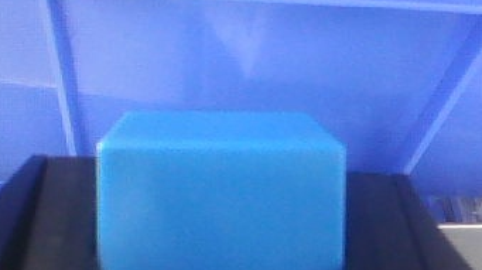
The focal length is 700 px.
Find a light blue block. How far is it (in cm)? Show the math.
Position in the image: (224, 202)
Edges: (99, 249), (342, 249)
Span in the image = 342 - 99 = 243 px
True span ≈ 3.3 cm
Depth = focal length × true span / span in the image = 700 × 3.3 / 243 = 9.5 cm
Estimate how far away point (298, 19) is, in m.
0.217
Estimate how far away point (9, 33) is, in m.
0.224
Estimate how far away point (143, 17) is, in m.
0.217
